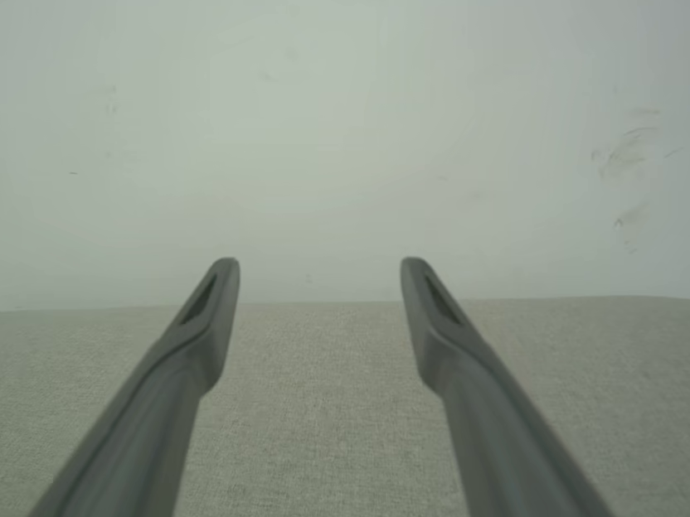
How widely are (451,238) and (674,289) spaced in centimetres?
34.5

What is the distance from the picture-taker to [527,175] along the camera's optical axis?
1.913ft

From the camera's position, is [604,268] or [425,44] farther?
[604,268]

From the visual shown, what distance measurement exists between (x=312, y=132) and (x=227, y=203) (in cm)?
17.9

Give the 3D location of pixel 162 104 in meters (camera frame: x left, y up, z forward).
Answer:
(0.277, 0.233, 0.585)

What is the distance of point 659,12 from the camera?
492 mm

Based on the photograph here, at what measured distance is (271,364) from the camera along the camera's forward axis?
0.369 meters

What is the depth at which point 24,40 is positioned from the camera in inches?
22.15

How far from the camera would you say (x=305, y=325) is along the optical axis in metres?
0.433

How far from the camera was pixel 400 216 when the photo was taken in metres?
0.624

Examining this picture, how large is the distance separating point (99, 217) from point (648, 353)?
2.522ft

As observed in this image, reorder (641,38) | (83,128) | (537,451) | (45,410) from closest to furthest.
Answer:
(537,451) → (45,410) → (641,38) → (83,128)

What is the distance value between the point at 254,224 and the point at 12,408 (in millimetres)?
396

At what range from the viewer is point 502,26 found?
51.2cm

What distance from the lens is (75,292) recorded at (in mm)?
740

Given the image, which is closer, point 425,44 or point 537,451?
point 537,451

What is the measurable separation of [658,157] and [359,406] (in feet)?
1.775

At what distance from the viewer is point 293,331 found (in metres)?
0.419

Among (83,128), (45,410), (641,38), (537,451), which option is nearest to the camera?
(537,451)

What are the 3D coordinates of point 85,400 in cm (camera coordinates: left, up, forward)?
(22.7, -12.5, 33.7)

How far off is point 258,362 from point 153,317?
19.2 centimetres

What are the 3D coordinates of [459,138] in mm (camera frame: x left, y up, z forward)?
(-158, 168, 571)

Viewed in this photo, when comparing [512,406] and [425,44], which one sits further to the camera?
[425,44]
